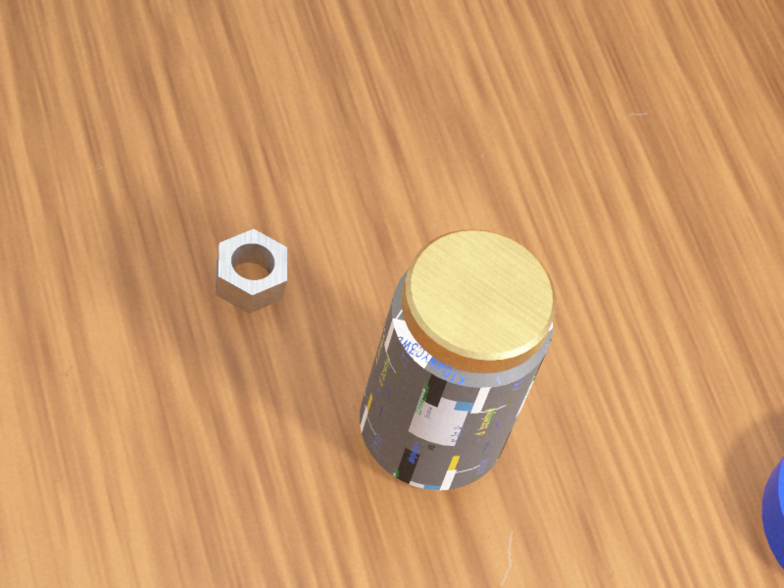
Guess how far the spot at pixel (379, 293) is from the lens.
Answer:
0.918 m
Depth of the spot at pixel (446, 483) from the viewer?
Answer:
0.855 m
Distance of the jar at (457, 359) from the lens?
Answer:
0.769 m
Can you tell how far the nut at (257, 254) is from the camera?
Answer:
0.909 m
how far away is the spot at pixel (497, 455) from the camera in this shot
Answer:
0.859 m
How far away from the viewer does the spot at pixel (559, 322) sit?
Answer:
0.925 m
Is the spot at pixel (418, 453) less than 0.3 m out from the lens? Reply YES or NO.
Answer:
NO
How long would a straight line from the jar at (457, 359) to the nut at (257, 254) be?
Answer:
0.172 m
